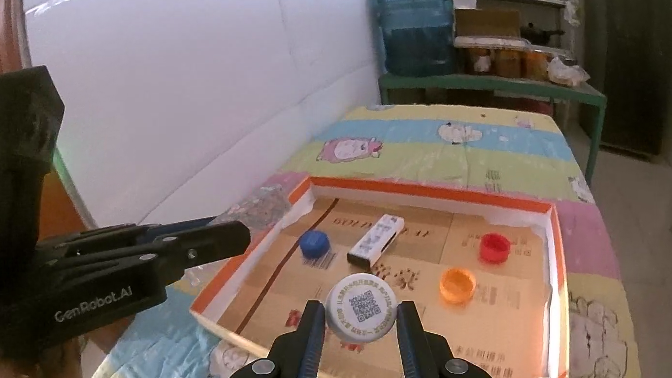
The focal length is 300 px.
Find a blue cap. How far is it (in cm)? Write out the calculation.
Position in the image: (315, 242)
Edges: (301, 250), (328, 239)
Apparent size = √((328 − 301)² + (250 − 239)²) = 29 px
Real size ≈ 2.9 cm
Depth = focal length × real size / apparent size = 300 × 2.9 / 29 = 30.0 cm
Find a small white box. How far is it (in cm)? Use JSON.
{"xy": [375, 239], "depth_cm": 28.8}
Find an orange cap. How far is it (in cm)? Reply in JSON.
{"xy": [457, 285], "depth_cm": 24.2}
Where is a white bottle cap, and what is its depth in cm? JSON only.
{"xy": [362, 307], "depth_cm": 11.8}
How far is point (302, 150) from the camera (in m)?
0.55
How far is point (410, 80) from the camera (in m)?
0.92
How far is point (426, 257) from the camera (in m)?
0.28
